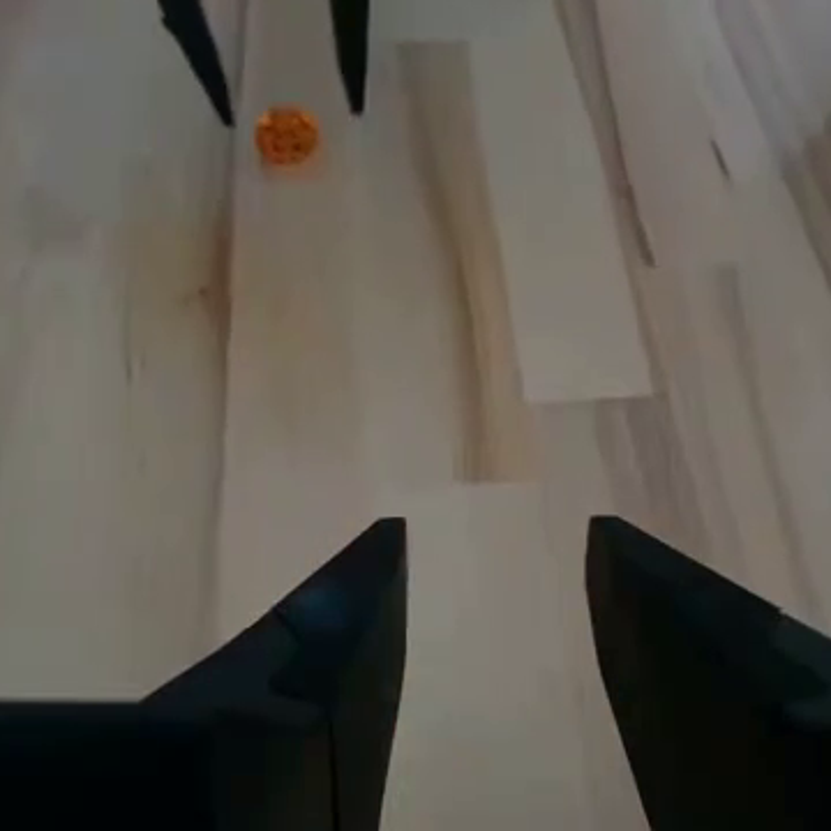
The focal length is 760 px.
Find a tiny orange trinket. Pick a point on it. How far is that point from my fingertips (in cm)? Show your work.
Where the fingertips would meet: at (498, 548), depth ≈ 10.9 cm
Tiny orange trinket: at (285, 125), depth ≈ 28.1 cm
Forward = object depth - fingertip depth = 28.1 - 10.9 = 17.2 cm
Right of the fingertips ≈ -6.3 cm
Down from the fingertips ≈ -12.9 cm
Distance = √(forward² + right² + down²) = √(17.2² + (-6.3)² + (-12.9)²) = 22.4 cm
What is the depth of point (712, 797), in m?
0.069
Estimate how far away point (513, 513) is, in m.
0.219
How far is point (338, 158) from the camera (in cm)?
28.3
